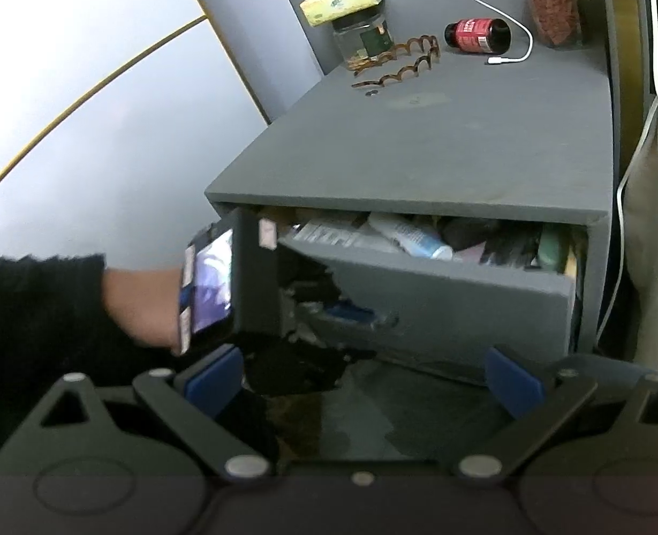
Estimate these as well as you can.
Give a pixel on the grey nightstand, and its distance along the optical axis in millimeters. (409, 148), 368 mm
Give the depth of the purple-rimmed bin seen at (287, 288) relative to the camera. I don't see the purple-rimmed bin anywhere in the frame.
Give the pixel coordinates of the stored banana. This image doesn't seem to have a stored banana in it.
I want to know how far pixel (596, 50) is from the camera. about 361 mm
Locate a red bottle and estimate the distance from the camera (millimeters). (476, 35), 439 mm
